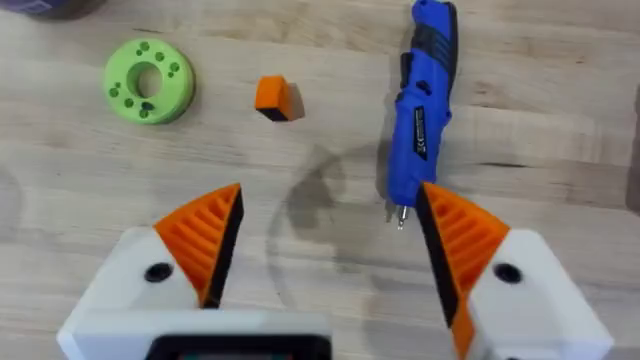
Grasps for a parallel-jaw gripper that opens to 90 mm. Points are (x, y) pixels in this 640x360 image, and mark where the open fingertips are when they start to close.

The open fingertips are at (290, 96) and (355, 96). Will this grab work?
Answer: No

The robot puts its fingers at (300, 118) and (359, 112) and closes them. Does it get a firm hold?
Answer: No

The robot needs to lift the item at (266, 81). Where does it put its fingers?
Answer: [[249, 97], [294, 94]]

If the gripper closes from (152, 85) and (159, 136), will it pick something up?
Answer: Yes

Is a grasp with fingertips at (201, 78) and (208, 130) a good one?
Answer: No

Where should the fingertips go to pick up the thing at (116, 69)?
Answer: [[155, 81], [174, 38]]

